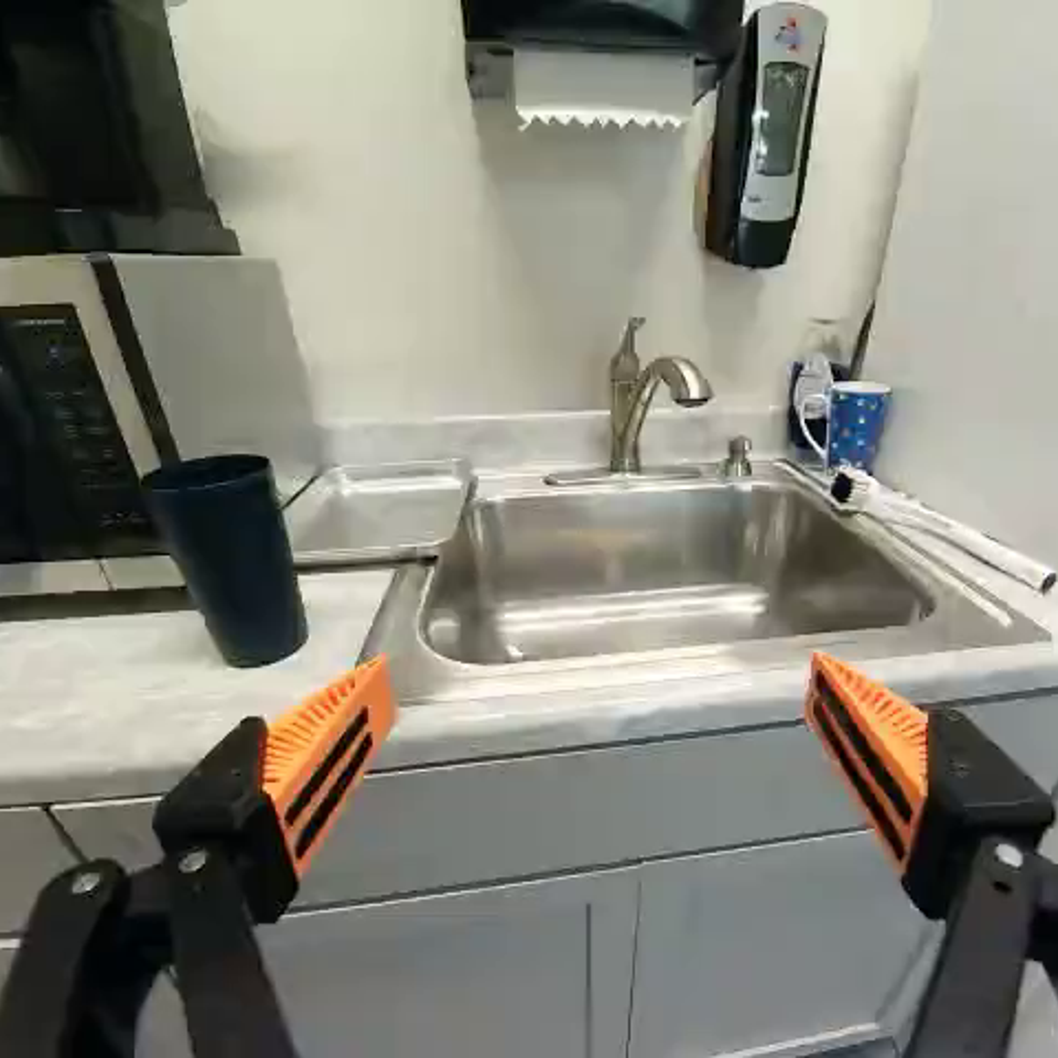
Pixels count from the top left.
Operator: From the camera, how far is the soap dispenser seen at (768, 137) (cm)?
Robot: 69.5
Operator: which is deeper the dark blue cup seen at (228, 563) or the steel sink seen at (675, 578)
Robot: steel sink
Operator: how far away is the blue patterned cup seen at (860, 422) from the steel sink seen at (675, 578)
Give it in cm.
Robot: 37.8
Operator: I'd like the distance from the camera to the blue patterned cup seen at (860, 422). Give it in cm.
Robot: 81.3
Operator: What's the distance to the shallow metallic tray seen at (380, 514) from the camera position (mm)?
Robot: 739
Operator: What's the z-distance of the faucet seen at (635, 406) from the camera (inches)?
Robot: 30.3
